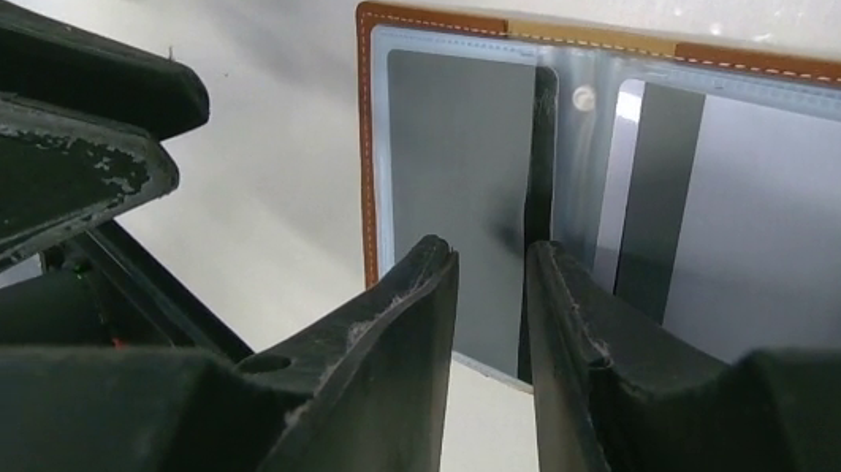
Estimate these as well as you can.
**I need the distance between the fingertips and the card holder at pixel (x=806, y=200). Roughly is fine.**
0.07 meters

